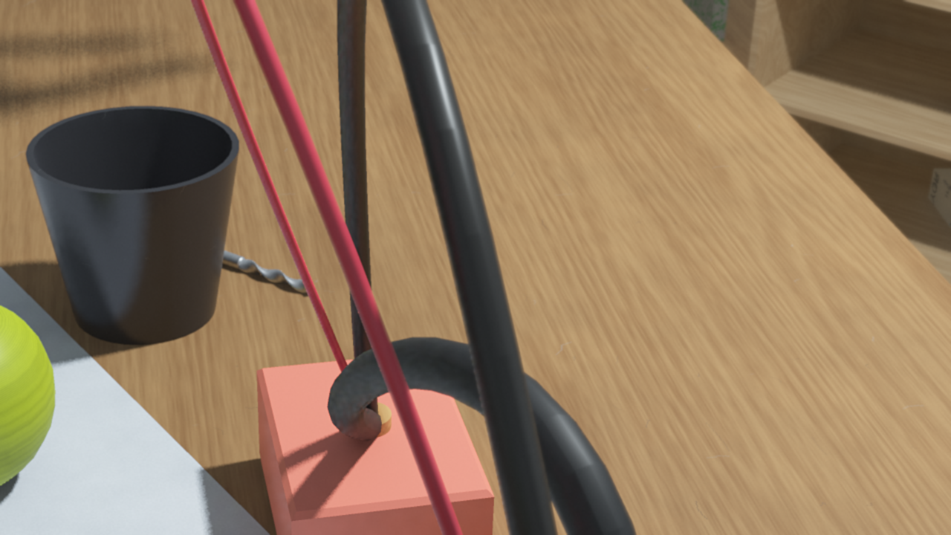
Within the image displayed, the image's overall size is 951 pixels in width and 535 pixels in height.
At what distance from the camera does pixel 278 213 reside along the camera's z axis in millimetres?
479

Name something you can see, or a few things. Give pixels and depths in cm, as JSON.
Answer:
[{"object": "cup", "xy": [140, 236], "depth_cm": 65.2}]

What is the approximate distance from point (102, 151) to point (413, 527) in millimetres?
264

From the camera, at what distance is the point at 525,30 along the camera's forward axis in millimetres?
1033

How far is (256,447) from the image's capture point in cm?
62.5

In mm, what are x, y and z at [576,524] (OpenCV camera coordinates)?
(17, 43, 272)

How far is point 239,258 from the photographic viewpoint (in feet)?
2.438

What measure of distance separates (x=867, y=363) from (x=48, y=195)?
1.142 feet

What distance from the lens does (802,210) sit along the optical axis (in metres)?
0.821

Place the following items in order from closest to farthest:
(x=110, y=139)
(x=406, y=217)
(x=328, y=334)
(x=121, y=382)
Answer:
(x=328, y=334)
(x=121, y=382)
(x=110, y=139)
(x=406, y=217)

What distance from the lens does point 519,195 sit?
0.825 m

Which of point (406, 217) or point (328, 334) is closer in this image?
point (328, 334)

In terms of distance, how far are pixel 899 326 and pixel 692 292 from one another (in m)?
0.093

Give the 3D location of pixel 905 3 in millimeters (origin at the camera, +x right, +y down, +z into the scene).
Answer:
(513, -315, 1941)

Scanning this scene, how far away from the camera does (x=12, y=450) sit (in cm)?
56.7

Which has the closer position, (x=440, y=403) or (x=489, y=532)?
(x=489, y=532)

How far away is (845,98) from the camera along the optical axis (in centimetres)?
179.2

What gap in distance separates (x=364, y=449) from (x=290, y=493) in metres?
0.034
